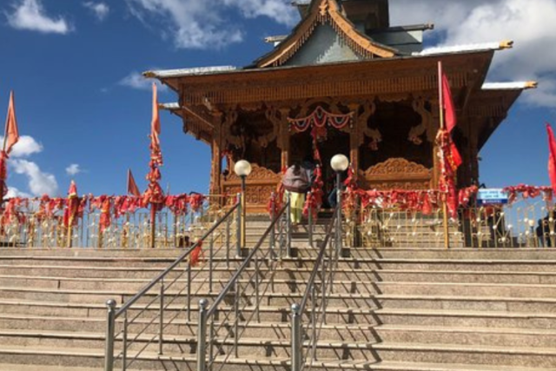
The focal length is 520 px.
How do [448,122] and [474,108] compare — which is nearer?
[448,122]

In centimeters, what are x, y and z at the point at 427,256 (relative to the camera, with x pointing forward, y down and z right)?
(899, 123, 259)

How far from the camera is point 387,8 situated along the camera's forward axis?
20.0 meters

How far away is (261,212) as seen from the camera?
15114 millimetres

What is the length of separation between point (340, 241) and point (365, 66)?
6.62 metres

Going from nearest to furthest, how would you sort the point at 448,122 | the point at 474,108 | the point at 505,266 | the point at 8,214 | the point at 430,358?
the point at 430,358 < the point at 505,266 < the point at 448,122 < the point at 8,214 < the point at 474,108

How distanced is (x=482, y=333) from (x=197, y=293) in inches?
166

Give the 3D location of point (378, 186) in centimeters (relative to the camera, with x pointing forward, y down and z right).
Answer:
(1445, 2, 280)

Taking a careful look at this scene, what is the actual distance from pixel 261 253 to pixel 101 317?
9.85ft

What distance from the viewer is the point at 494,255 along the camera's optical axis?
8898 millimetres

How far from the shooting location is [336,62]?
14189 millimetres

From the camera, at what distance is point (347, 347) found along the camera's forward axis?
667 centimetres

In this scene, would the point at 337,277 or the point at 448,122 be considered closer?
the point at 337,277

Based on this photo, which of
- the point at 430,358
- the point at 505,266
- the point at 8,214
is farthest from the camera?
the point at 8,214

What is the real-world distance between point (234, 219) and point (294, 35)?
613cm

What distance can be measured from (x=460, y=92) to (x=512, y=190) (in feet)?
16.9

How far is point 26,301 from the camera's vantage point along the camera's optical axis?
8748mm

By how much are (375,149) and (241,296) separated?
30.0 ft

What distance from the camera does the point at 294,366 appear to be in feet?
16.3

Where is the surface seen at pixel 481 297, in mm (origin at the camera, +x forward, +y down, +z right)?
(7700, 1649, 3002)

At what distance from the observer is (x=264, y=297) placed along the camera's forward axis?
314 inches

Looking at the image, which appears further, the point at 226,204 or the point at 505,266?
the point at 226,204

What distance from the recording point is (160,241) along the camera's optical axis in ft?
38.9
